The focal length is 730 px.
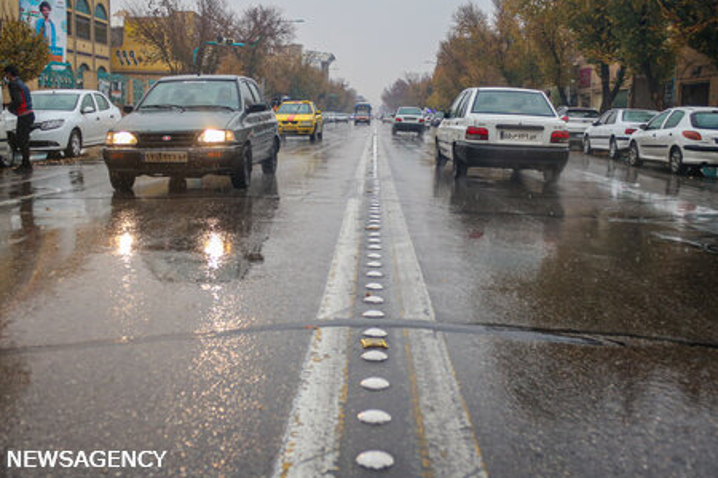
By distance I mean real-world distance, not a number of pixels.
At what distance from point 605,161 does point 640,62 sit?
8.90 m

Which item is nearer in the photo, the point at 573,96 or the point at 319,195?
the point at 319,195

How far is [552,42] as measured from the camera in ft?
134

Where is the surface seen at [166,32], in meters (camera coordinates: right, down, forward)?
(-11.64, -12.51, 43.89)

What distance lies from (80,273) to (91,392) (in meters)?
2.32

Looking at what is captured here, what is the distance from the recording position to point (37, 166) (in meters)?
14.9

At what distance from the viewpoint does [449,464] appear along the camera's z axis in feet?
7.83

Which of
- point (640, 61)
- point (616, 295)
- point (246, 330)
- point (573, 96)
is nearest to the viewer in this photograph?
point (246, 330)

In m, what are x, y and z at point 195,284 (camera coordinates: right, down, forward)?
(-1.06, 0.29, 4.76)

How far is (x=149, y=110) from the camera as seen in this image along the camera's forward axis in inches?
410

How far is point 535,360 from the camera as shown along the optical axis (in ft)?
11.1

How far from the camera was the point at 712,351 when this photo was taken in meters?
3.58

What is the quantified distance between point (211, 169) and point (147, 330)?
6124 mm

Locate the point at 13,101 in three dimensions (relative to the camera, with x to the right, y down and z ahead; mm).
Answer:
(-6460, -2584, 13636)

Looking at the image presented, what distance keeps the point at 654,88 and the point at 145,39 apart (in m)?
32.3

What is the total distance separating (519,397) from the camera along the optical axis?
294cm

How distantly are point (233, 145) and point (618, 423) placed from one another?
7.71 metres

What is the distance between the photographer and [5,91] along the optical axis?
3741cm

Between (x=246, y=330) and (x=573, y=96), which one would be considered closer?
(x=246, y=330)

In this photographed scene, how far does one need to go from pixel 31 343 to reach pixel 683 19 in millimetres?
24856

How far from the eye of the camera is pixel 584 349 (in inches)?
140

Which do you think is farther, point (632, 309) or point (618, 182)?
point (618, 182)

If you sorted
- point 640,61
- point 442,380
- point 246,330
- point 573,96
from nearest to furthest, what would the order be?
1. point 442,380
2. point 246,330
3. point 640,61
4. point 573,96
